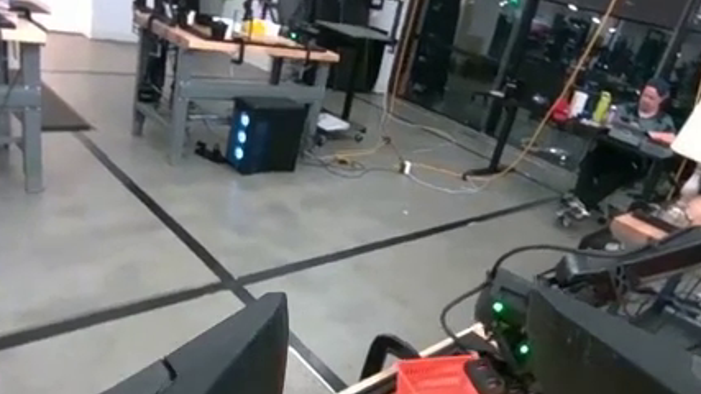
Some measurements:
Of the computer tower at pixel 265,135 and the spot at pixel 33,299, which one is farther from the camera? Tell me briefly.
Answer:
The computer tower at pixel 265,135, I'd say.
depth of the spot at pixel 417,30
Tell me briefly.
Answer:
20.5 feet.
How far is the spot at pixel 94,238 from me, looking through this camera? Answer in a sentence.
Answer:
The camera is 8.9 feet from the spot at pixel 94,238.
What's the distance from my viewpoint to the spot at pixel 360,233? Answer in a sentence.
Answer:
The depth is 11.3 feet.
